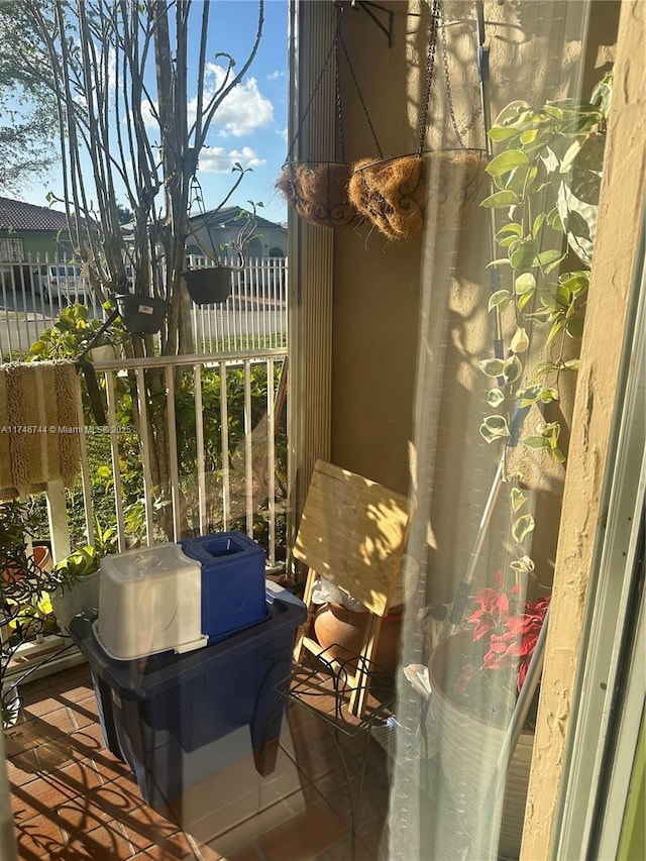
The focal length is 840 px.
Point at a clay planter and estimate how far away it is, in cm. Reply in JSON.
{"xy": [474, 751], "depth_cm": 173.0}
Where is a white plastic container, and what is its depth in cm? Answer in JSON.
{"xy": [149, 603], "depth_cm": 215.0}
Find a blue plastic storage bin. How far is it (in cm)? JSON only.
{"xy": [195, 702], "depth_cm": 222.3}
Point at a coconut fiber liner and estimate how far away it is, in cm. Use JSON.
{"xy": [410, 191], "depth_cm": 215.4}
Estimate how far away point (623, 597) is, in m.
1.306
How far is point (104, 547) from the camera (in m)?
2.263
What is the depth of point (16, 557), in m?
2.108
